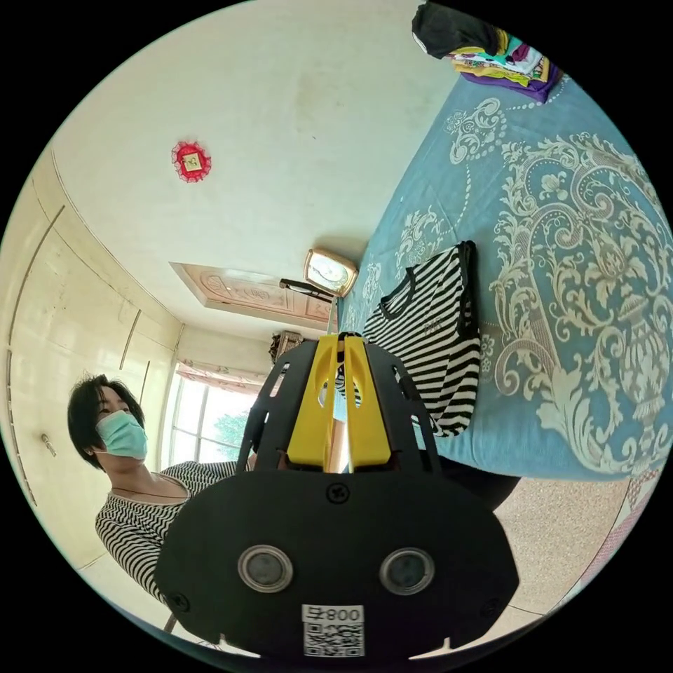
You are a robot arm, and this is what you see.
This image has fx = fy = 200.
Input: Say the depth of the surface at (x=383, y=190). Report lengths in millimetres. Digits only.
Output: 647
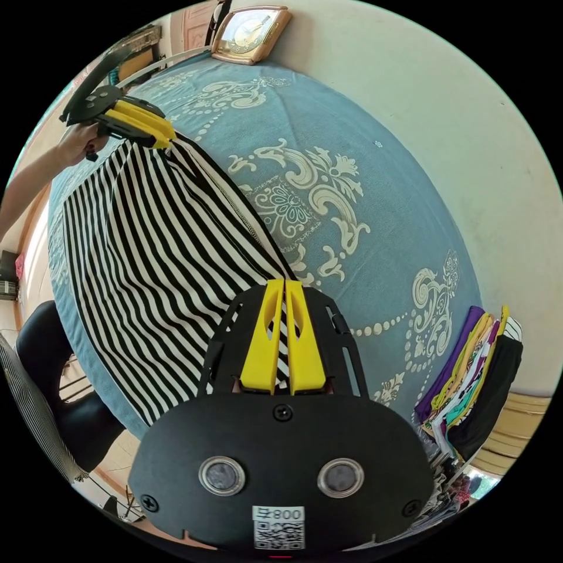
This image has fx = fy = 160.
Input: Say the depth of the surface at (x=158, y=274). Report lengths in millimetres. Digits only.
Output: 167
